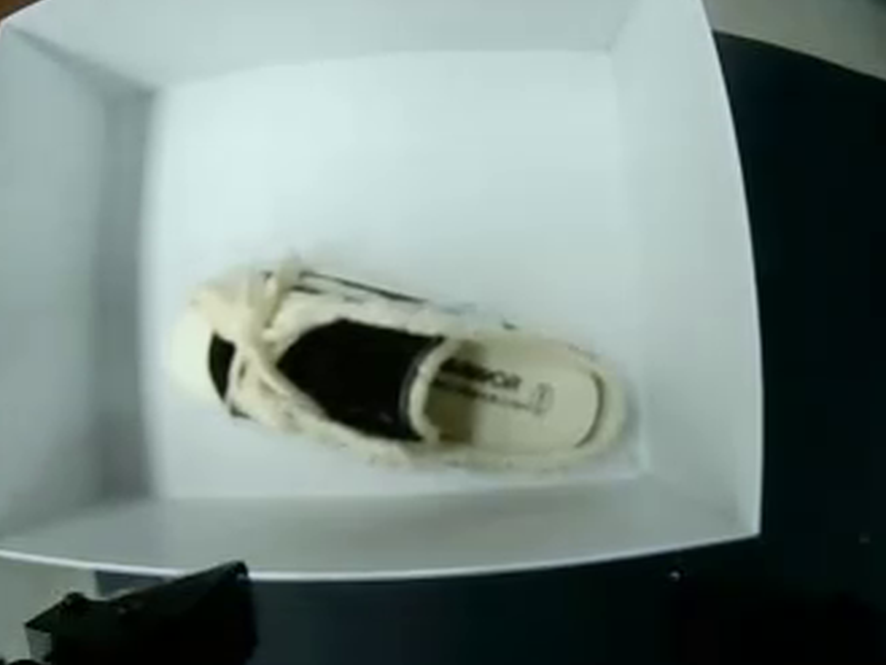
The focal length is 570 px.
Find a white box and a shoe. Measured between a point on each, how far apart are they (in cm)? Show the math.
White box: pixel (443, 103), depth ≈ 33.9 cm
Shoe: pixel (370, 372), depth ≈ 27.8 cm
Gap in the image plane ≈ 18.0 cm
Depth gap = 33.9 - 27.8 = 6.1 cm
Distance = sqrt(gap in the image plane^2 + depth gap^2) = sqrt(18.0^2 + 6.1^2) = 19.0 cm
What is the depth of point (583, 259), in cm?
34.4
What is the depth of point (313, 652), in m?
0.34
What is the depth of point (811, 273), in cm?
35.1
